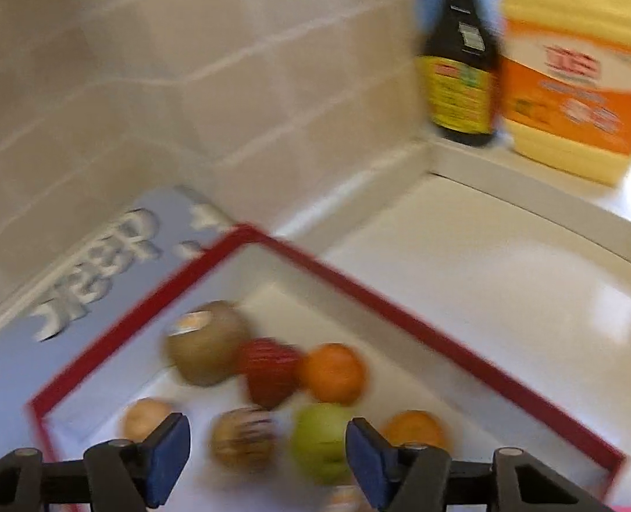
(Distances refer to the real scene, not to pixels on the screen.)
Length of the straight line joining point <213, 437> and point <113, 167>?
35.1 centimeters
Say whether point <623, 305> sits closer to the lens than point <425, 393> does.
no
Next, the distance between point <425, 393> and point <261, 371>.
10.7 centimeters
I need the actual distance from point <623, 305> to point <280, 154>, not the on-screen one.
32.7 centimeters
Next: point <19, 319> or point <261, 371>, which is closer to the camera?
point <261, 371>
